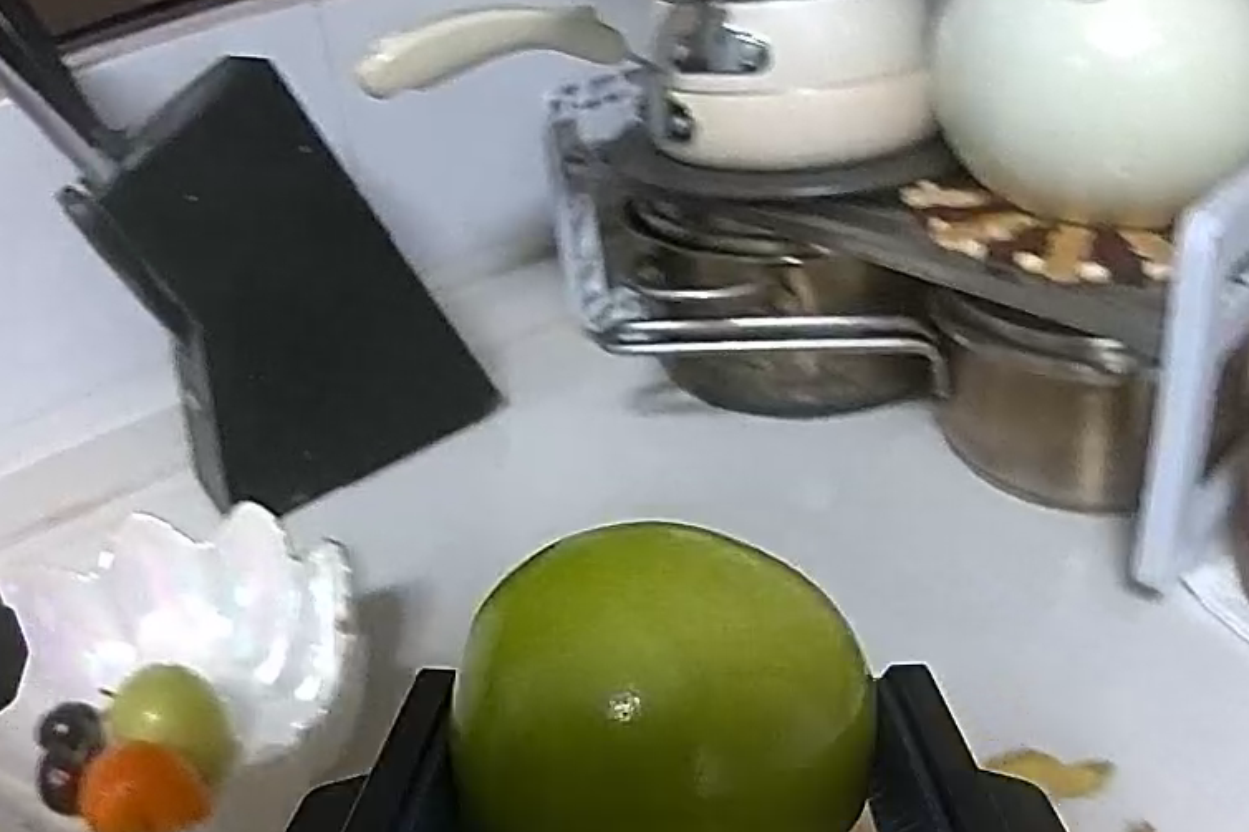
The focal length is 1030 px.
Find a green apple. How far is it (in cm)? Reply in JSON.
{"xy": [658, 700], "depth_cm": 9.6}
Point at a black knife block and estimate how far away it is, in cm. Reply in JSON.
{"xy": [318, 363], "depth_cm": 50.9}
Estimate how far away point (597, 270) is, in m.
0.632
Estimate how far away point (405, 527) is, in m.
0.509
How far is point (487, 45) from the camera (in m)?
0.440
